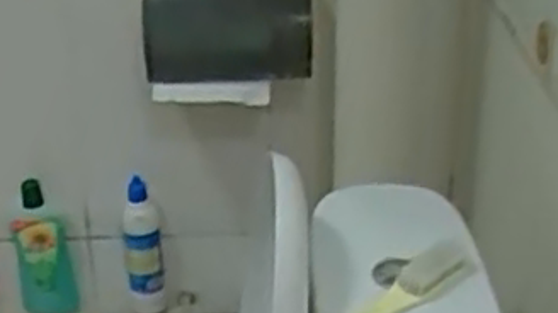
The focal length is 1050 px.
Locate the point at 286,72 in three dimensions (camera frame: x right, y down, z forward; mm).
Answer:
(10, -112, 1401)

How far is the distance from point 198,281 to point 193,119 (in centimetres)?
37.4

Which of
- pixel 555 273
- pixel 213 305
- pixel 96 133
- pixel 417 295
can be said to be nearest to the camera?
pixel 417 295

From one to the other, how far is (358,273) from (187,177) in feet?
1.911

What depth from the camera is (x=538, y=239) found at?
1.318 meters

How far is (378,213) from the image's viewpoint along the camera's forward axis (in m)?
1.102

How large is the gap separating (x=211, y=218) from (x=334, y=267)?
1.993ft

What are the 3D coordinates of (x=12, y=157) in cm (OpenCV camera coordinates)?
(-40.1, 0.2, 156.9)

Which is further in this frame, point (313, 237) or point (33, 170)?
point (33, 170)

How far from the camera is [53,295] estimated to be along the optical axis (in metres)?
1.657

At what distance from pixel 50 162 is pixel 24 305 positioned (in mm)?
257

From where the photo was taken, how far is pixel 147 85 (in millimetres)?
1424

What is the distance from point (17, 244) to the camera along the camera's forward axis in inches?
64.58

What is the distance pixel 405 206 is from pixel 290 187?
137 mm

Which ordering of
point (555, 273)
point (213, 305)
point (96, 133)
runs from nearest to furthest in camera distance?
1. point (555, 273)
2. point (96, 133)
3. point (213, 305)

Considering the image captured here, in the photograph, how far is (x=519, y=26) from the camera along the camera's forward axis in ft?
4.076

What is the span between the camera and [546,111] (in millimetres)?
1134

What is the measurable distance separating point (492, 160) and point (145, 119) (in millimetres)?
487

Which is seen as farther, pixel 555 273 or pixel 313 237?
pixel 555 273

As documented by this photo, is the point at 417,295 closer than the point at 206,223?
Yes

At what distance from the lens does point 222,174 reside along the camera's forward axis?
1.578 m

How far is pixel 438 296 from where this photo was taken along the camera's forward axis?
100.3 cm

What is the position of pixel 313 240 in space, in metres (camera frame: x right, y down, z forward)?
(0.036, 0.087, 1.096)
